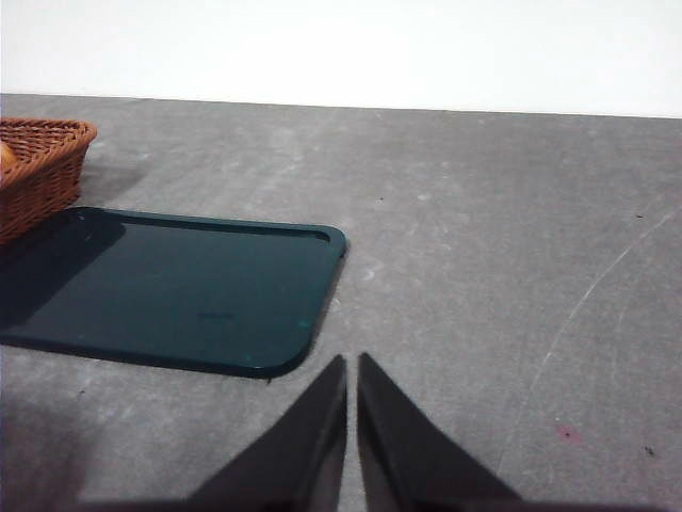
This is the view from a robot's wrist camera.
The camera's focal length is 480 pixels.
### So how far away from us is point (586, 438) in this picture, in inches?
9.3 in

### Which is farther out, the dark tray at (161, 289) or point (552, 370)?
the dark tray at (161, 289)

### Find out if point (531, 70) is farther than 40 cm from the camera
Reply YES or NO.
YES

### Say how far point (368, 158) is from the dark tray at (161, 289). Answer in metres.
0.286 m

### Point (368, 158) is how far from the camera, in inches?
21.3 in

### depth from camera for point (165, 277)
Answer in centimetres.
35.3 cm

